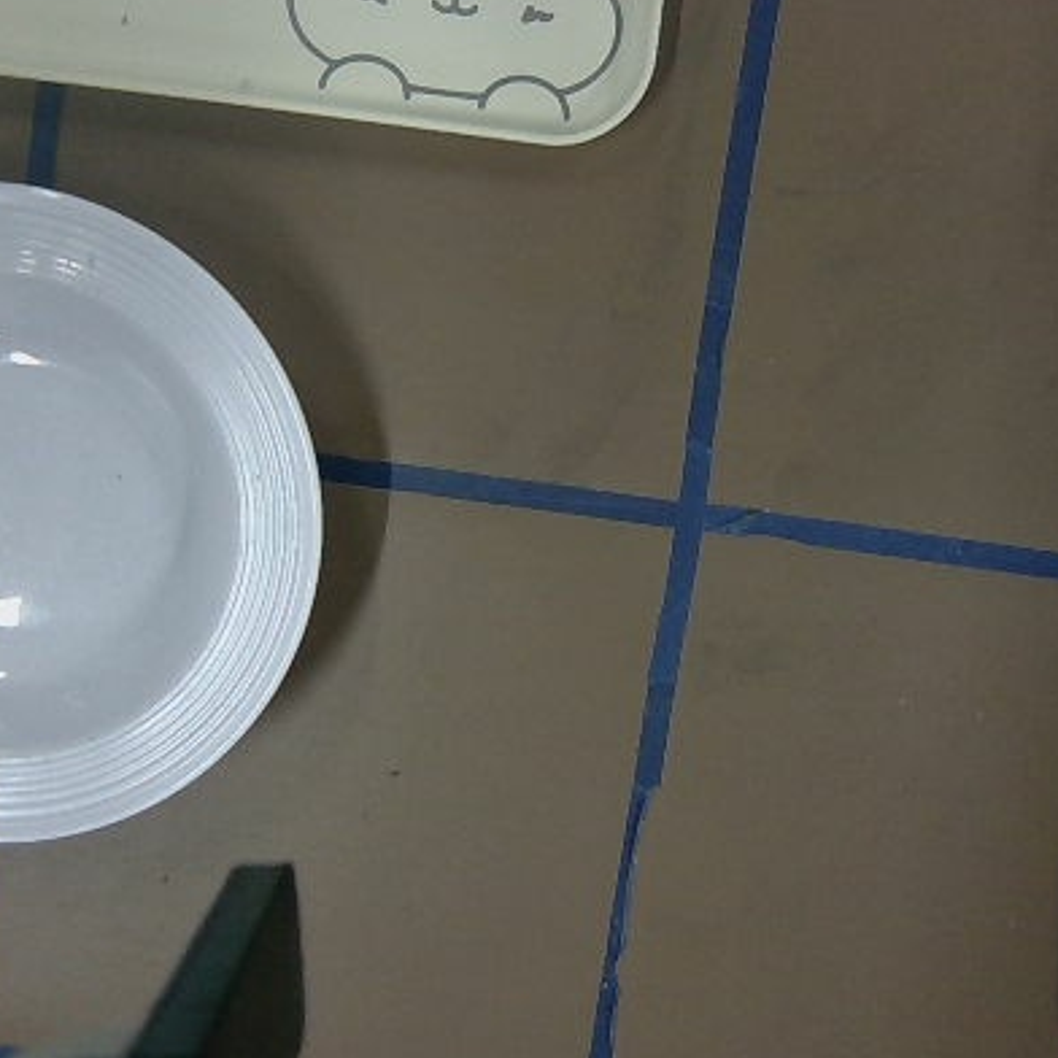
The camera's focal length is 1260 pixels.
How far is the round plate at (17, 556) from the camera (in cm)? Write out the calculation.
Physical size ≈ 22.5 cm
Endpoints: (17, 184), (17, 843)
Size in pixels = 843 - 184 = 659 px
Depth = focal length × physical size / size in pixels = 1260 × 22.5 / 659 = 43.0 cm
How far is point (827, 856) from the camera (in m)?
0.472
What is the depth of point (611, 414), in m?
0.454
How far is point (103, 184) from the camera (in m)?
0.442
